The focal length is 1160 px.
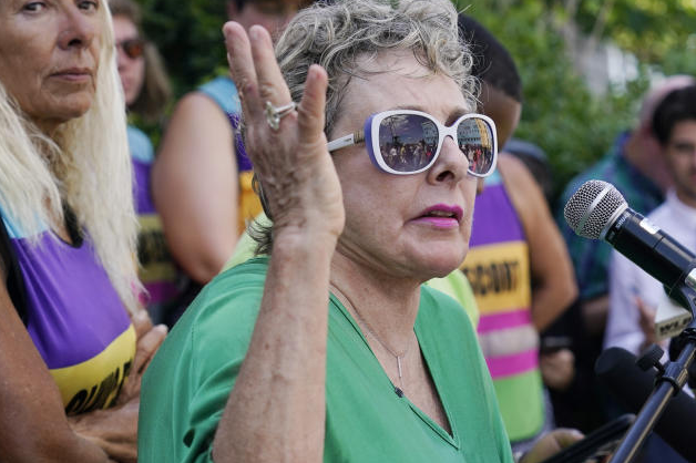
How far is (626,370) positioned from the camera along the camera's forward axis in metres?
2.26

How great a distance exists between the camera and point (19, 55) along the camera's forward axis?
259 cm

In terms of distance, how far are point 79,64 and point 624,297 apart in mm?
2689

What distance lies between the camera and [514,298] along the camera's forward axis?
433 cm

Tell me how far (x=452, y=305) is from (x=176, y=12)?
4.41 m

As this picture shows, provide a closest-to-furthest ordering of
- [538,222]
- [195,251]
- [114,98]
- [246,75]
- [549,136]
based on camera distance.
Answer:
[246,75]
[114,98]
[195,251]
[538,222]
[549,136]

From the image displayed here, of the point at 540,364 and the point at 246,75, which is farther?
the point at 540,364

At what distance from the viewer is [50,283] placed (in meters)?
2.36

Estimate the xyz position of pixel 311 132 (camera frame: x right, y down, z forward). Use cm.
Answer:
(-5, -13, 153)

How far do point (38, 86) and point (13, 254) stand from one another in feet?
1.63

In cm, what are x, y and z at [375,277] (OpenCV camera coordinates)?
(5, 8, 198)

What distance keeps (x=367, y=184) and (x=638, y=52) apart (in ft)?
43.0

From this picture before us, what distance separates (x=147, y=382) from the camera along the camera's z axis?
6.14ft

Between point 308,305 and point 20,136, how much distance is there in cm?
122

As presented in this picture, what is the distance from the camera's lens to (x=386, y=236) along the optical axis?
6.28 ft

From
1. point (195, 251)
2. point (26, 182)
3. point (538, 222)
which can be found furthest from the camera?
point (538, 222)

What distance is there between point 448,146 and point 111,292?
0.99 metres

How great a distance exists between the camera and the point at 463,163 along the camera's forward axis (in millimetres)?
1952

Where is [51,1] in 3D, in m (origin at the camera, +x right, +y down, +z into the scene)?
(-0.68, -0.53, 2.66)

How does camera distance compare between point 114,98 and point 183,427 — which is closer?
point 183,427

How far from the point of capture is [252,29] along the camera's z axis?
1.55 m

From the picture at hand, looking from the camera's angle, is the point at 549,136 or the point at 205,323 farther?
the point at 549,136

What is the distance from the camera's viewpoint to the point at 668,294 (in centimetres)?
198
